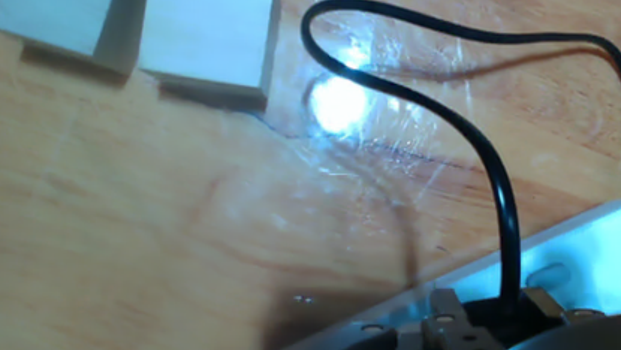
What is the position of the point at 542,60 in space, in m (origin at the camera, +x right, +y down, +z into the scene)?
(0.118, -0.058, 0.334)

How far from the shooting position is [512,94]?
33.4 cm

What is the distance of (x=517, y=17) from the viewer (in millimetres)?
334

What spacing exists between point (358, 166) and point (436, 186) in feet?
0.132

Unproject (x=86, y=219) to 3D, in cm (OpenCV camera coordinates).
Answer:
(-10.6, 2.1, 33.5)

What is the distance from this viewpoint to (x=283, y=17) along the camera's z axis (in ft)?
1.101

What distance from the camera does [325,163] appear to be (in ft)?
1.097

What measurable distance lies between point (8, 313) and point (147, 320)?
2.50 inches

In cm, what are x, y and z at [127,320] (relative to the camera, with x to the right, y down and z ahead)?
(-8.6, 6.9, 33.4)

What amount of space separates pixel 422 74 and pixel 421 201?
0.064 meters

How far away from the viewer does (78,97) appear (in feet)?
1.102

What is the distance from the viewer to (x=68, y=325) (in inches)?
13.17

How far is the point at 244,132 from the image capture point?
335 mm

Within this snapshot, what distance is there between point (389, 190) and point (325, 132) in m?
0.043

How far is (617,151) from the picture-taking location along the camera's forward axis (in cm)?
33.3

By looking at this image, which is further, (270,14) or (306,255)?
(306,255)

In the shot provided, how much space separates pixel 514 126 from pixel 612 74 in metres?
0.059

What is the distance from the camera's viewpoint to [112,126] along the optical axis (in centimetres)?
33.6

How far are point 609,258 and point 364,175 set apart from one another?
0.121m
